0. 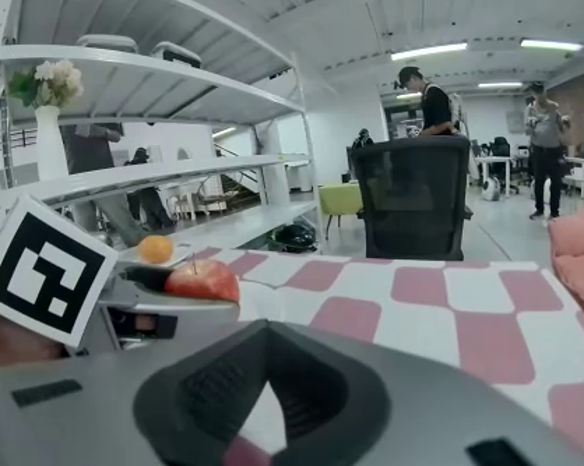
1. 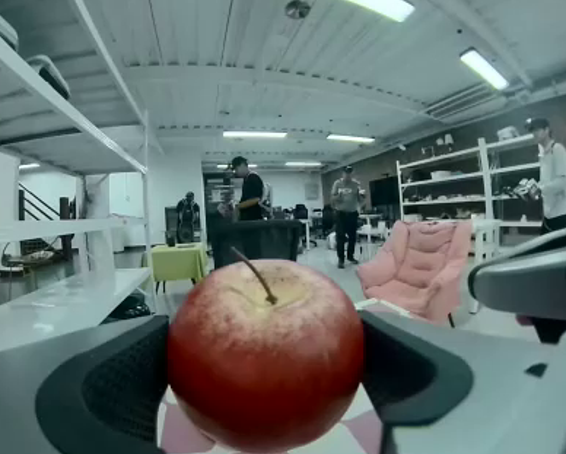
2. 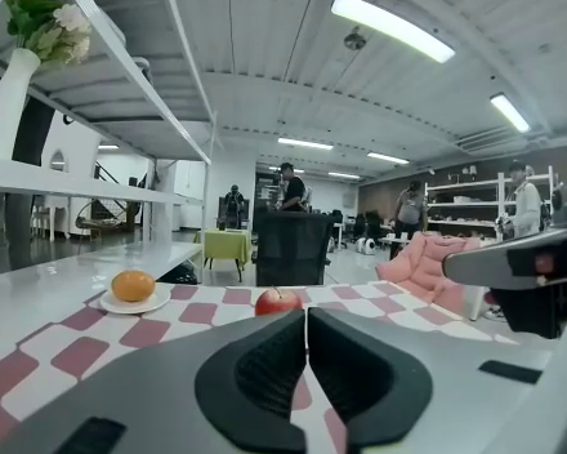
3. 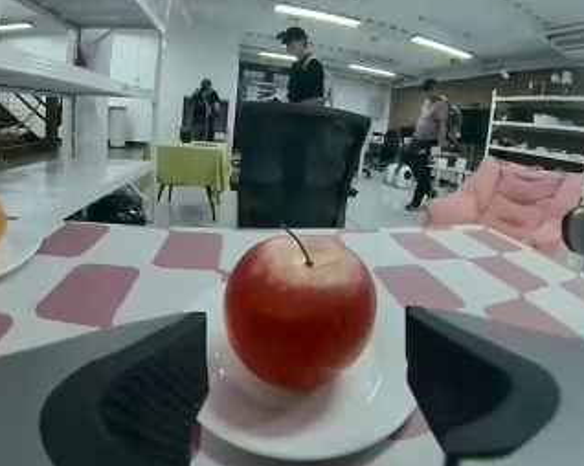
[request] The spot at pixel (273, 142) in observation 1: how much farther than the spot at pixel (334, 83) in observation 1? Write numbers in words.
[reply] Seven feet.
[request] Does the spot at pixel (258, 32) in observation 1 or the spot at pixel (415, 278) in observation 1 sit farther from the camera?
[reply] The spot at pixel (258, 32) in observation 1.
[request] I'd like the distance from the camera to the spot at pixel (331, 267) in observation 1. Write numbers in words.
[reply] Twelve feet.
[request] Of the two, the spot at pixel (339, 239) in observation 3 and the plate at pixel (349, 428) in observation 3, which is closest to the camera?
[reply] The plate at pixel (349, 428) in observation 3.
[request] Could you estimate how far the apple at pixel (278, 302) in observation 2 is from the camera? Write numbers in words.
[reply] One foot.
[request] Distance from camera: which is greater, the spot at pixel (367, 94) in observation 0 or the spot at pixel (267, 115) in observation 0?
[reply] The spot at pixel (367, 94) in observation 0.
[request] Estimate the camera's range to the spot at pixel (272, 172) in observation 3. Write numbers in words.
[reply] Three feet.
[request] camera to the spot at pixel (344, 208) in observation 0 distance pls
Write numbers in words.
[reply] Seven feet.
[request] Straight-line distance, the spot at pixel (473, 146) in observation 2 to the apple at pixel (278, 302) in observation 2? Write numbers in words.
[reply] Seventeen feet.
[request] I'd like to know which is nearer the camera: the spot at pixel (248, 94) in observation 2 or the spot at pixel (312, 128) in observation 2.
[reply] The spot at pixel (248, 94) in observation 2.
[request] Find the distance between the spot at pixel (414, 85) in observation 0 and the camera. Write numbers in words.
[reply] Five feet.
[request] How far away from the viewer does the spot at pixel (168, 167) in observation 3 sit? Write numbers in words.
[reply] Seven feet.
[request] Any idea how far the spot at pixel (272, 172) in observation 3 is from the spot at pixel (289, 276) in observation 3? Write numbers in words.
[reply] Three feet.
